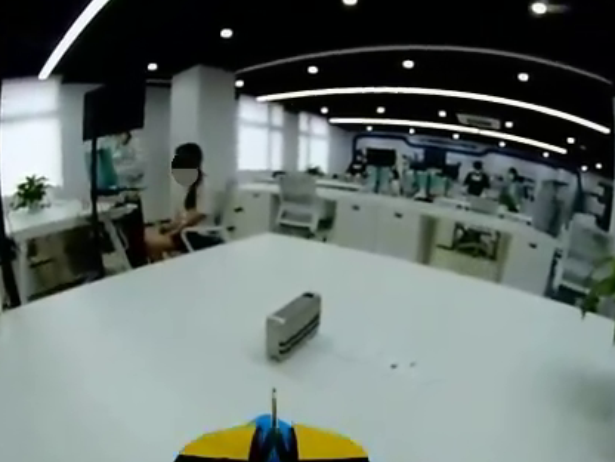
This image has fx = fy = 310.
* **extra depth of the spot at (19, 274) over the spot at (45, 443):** 110.5 cm
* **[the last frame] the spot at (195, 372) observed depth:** 37.0 cm
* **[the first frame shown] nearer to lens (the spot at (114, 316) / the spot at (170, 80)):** The spot at (114, 316)
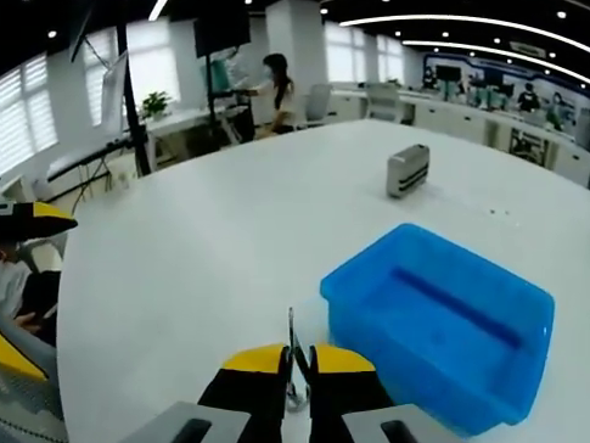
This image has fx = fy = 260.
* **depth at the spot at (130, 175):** 48.9 cm
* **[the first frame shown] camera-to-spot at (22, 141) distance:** 274.9 cm
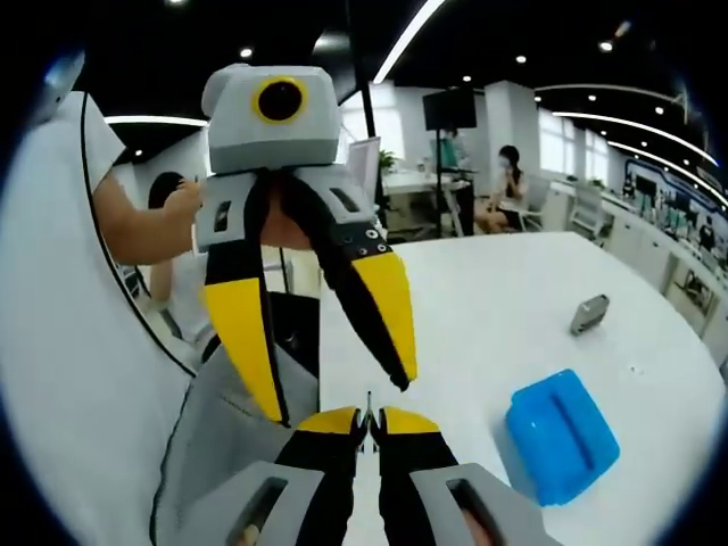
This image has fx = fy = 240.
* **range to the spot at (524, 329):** 39.4 cm
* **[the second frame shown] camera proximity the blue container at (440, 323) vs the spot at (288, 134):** The blue container at (440, 323)
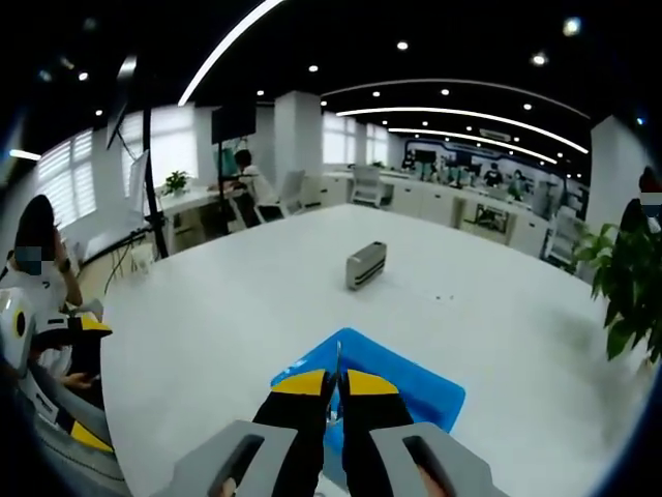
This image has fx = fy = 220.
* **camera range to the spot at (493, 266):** 52.9 cm
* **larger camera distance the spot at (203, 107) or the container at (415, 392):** The spot at (203, 107)
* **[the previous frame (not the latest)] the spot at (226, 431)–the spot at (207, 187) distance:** 26.1 cm
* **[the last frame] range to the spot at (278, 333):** 31.8 cm
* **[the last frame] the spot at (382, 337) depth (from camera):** 31.7 cm
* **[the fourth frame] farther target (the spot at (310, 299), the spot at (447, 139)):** The spot at (447, 139)
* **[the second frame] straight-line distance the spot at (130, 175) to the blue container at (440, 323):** 61.1 cm
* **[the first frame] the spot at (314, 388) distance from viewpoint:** 36.5 cm
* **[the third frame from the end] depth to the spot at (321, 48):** 374.6 cm
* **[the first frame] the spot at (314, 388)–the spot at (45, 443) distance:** 34.2 cm
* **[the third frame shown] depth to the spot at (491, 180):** 390.8 cm
